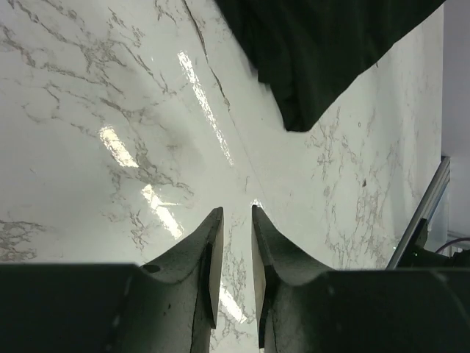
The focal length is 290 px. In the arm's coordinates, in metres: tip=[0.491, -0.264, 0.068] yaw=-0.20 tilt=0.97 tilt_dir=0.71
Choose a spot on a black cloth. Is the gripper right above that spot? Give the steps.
Black cloth: pixel (309, 47)
Going straight down, the gripper lands at: (182, 196)
Offset right in the image ~ 0.108 m
Offset up in the image ~ 0.107 m
Image right, in the arm's axes = (cos(yaw), sin(yaw)) = (cos(-0.20), sin(-0.20)) = (0.980, -0.199)
Image up, in the arm's axes = (-sin(yaw), cos(yaw)) = (0.199, 0.980)
Move = offset right * image right + offset up * image up = 0.108 * (0.980, -0.199) + 0.107 * (0.199, 0.980) = (0.127, 0.083) m
New position = tip + move = (0.491, -0.264) + (0.127, 0.083) = (0.618, -0.181) m
Length of the move = sqrt(0.127**2 + 0.083**2) = 0.152 m
Lined up (within 0.02 m)? 0.152 >= 0.02, so no
